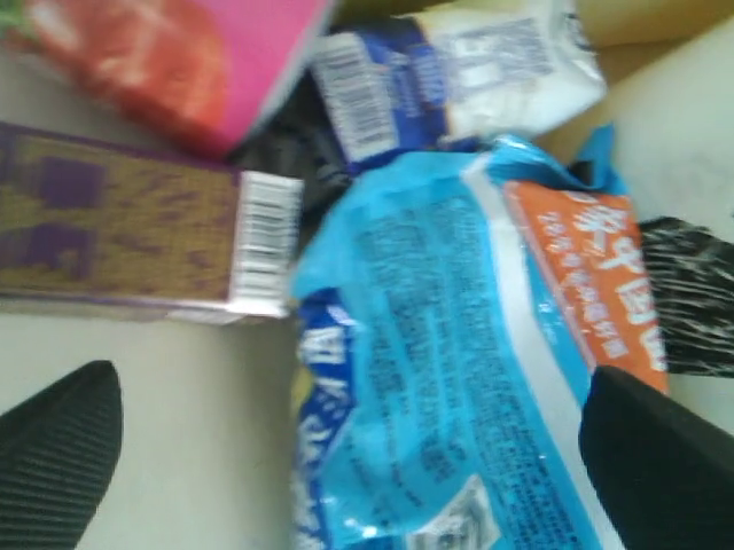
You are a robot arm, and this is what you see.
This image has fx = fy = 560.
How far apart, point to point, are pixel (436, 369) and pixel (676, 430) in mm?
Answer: 63 mm
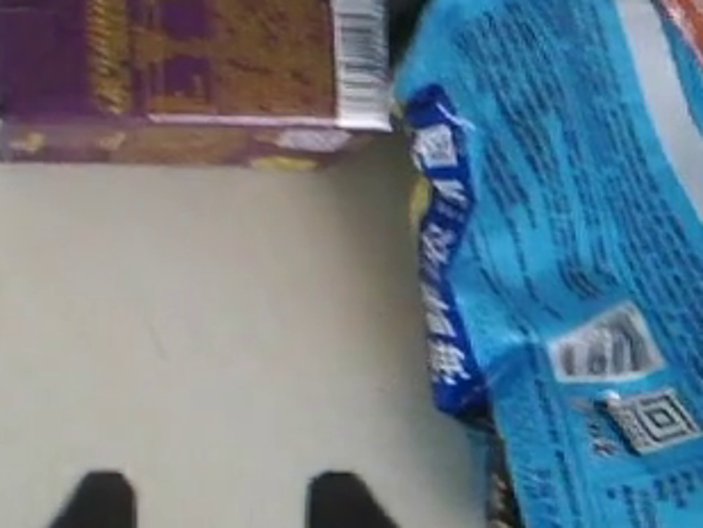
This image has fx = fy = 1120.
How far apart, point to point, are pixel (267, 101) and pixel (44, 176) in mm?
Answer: 67 mm
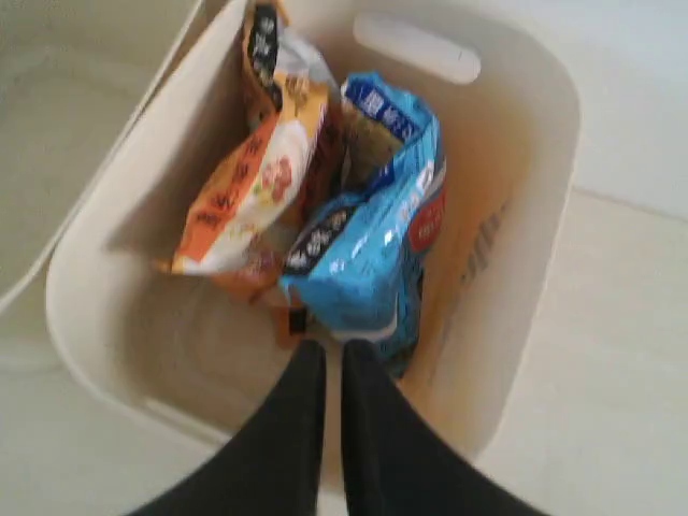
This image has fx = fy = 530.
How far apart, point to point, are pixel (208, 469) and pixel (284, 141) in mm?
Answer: 187 mm
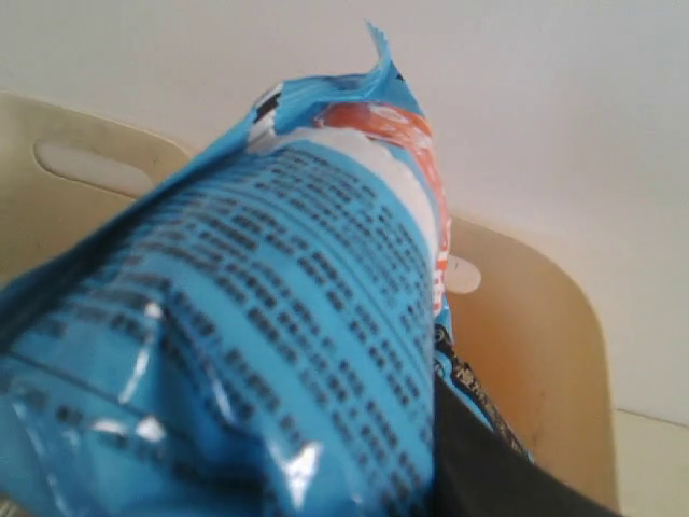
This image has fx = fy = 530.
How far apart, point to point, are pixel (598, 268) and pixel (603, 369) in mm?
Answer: 86 mm
